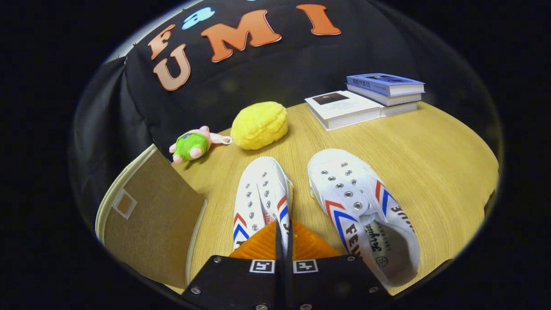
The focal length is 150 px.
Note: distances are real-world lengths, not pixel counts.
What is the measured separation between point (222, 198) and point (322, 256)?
24.9 centimetres

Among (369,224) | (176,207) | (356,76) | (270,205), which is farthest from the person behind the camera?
(356,76)

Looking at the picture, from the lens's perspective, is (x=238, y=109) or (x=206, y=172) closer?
(x=206, y=172)

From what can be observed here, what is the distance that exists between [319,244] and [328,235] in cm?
7.4

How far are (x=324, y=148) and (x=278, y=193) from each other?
18.2 centimetres

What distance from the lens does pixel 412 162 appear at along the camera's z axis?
0.549ft

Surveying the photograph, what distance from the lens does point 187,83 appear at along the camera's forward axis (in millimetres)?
639

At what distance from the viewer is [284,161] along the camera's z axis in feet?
1.011

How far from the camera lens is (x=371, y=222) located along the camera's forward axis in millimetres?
110

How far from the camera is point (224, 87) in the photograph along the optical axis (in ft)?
2.167

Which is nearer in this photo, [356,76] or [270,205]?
[270,205]

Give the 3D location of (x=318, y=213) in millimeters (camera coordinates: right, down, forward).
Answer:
(56, 89, 179)

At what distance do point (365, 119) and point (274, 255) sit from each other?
376mm

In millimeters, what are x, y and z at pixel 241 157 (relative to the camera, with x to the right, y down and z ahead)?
(-91, 6, 396)

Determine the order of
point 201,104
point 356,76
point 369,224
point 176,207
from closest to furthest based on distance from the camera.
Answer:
point 369,224
point 176,207
point 356,76
point 201,104

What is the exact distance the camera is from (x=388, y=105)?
280mm

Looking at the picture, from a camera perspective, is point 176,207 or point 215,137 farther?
point 215,137

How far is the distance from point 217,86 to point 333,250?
0.830 m

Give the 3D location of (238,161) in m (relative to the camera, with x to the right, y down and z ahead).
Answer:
(-0.097, 0.019, 0.382)

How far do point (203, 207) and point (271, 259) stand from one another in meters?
0.240

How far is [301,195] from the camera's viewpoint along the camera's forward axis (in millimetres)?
218

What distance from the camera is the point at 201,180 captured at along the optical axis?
376 mm

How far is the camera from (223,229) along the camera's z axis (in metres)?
0.208
